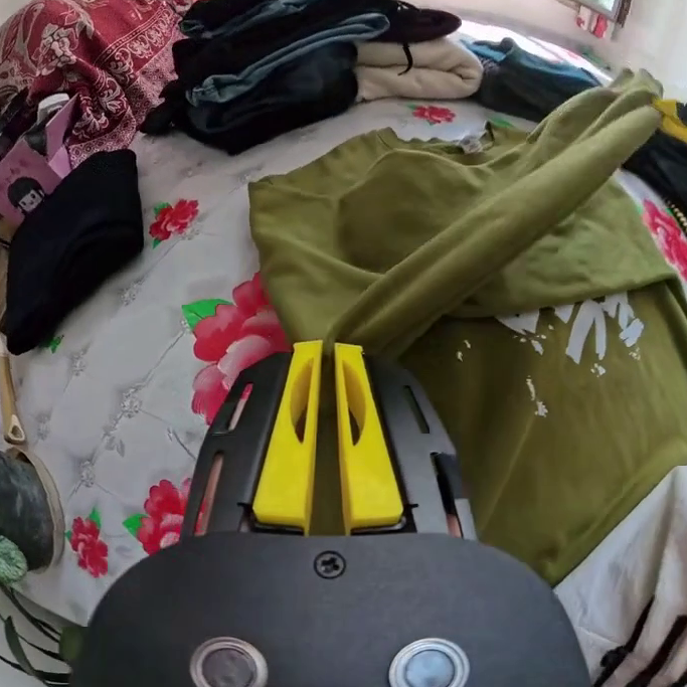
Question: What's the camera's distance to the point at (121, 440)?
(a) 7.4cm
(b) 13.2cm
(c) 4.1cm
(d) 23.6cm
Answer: (d)

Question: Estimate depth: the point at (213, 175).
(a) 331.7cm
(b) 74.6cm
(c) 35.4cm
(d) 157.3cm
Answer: (c)

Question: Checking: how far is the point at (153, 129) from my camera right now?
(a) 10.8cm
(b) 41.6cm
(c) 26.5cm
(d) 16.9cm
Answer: (b)

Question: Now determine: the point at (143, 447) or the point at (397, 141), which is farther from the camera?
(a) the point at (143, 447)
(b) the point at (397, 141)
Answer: (b)

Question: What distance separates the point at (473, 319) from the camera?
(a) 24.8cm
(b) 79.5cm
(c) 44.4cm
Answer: (a)

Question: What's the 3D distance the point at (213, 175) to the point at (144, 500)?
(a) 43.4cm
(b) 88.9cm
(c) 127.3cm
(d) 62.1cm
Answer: (a)

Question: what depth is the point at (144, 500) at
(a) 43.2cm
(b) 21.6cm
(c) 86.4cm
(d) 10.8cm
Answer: (b)

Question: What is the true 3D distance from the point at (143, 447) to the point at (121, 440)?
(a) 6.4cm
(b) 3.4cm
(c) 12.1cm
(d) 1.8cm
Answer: (b)

